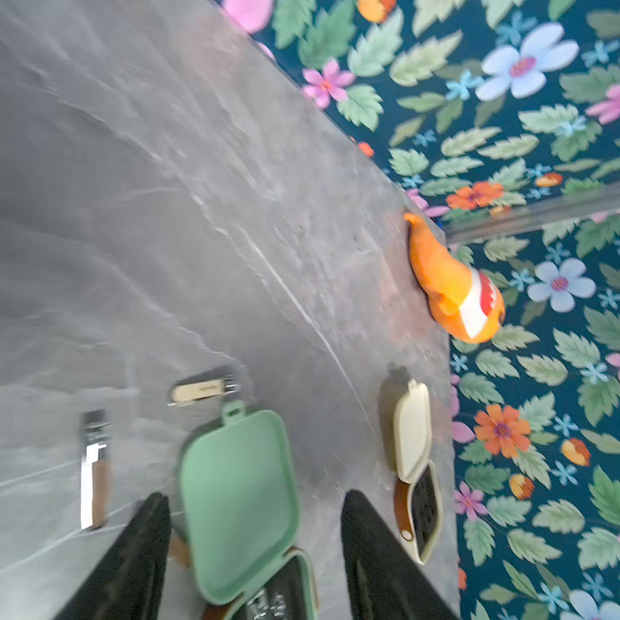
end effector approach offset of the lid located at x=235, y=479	5.0 in
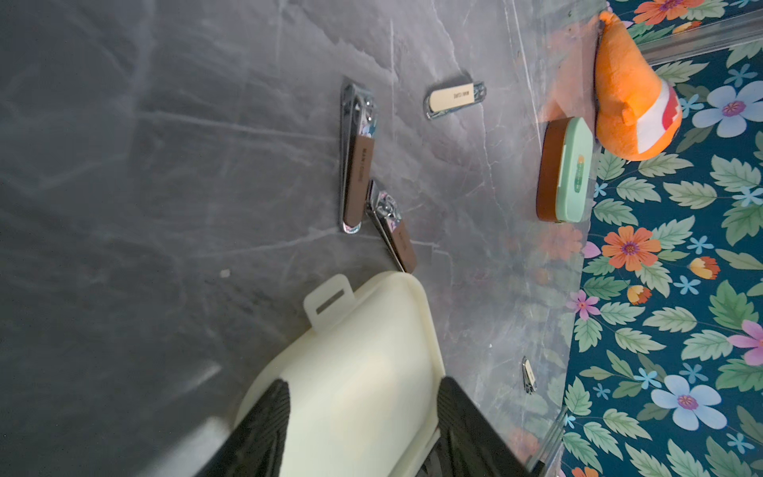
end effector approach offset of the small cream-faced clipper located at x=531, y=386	6.8 in
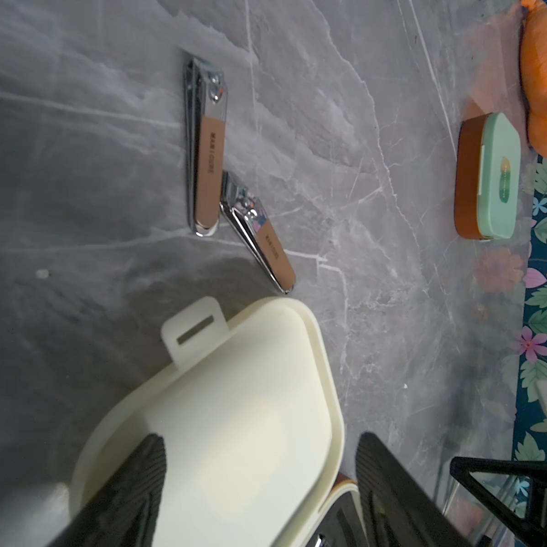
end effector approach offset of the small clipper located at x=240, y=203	2.4 in
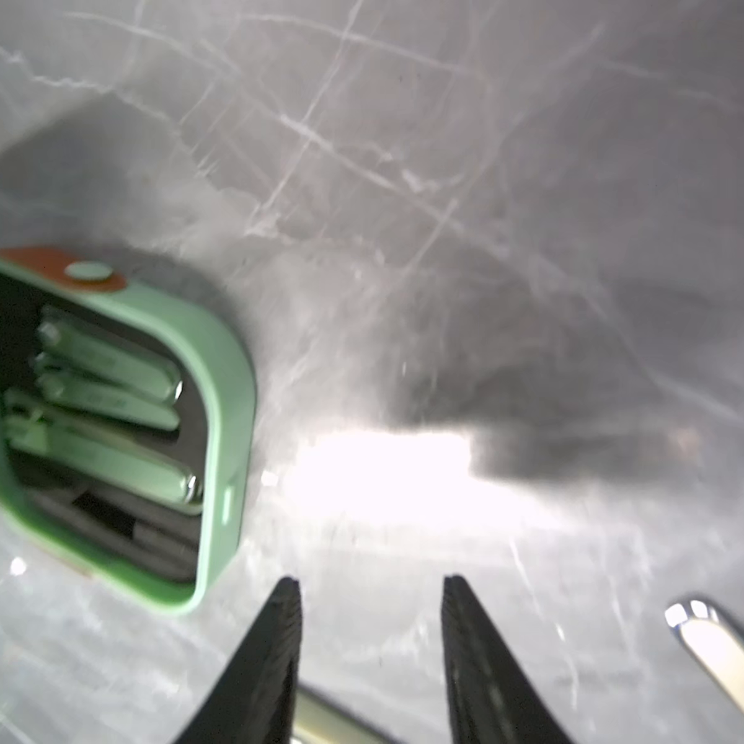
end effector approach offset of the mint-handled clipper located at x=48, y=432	2.4 in
